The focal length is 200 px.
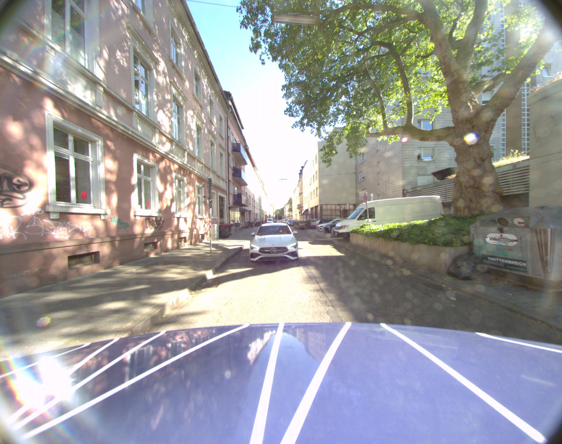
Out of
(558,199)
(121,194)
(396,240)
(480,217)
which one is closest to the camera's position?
(121,194)

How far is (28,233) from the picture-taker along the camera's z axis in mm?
3839

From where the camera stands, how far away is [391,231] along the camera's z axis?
28.0 feet

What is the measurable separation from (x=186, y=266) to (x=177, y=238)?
11.3 feet

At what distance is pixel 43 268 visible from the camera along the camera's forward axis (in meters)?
4.02

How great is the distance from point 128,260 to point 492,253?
9818mm

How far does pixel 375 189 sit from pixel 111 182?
26252 millimetres

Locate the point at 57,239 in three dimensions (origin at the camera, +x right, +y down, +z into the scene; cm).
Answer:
(-494, 33, 434)

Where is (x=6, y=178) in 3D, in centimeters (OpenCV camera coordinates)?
(-494, -82, 353)

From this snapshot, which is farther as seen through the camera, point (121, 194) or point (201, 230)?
point (201, 230)

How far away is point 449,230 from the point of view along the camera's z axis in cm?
652

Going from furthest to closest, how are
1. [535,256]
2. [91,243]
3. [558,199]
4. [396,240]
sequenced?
[558,199] > [396,240] > [91,243] > [535,256]

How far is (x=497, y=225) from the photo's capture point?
4.41m

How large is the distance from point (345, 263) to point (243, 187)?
22740 mm

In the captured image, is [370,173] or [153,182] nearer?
[153,182]

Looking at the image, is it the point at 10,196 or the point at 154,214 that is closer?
the point at 10,196

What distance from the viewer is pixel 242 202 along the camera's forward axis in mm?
21520

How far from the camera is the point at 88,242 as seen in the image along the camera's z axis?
5.04m

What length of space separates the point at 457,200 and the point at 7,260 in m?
13.6

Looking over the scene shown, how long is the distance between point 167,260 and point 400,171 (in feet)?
71.6

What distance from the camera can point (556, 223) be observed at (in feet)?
12.3

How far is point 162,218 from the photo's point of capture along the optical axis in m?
8.33

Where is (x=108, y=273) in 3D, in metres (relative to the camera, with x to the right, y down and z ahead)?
(-4.84, 1.36, 5.49)
